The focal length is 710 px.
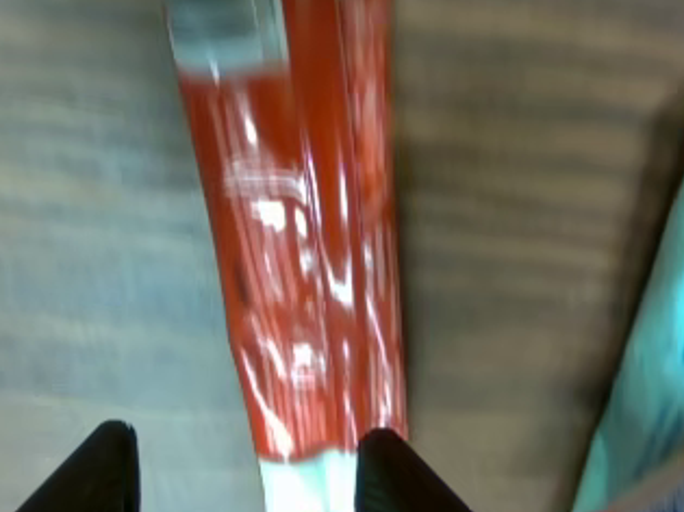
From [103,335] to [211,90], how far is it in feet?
0.192

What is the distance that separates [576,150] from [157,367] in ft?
0.278

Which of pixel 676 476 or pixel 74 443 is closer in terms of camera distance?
pixel 676 476

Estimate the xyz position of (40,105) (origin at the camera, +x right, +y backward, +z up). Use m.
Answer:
(-0.045, -0.099, 0.022)

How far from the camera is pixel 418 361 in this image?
140 millimetres

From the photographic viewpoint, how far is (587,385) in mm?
148

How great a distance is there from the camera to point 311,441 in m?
0.138

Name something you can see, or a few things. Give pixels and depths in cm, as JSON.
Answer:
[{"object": "red stick pack", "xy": [305, 142], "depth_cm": 10.0}]

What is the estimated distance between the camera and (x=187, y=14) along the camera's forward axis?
0.087 metres

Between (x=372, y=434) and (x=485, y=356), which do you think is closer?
(x=372, y=434)

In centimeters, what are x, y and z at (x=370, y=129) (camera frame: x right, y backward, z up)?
(0.4, -10.3, 1.9)

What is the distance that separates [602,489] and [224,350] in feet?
0.251

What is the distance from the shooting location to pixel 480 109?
106mm

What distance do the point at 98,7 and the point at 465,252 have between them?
7.1 centimetres

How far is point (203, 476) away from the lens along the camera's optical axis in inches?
6.26

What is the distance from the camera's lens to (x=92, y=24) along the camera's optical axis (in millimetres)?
92

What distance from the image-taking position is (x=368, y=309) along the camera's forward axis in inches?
4.83

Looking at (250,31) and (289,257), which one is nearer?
(250,31)
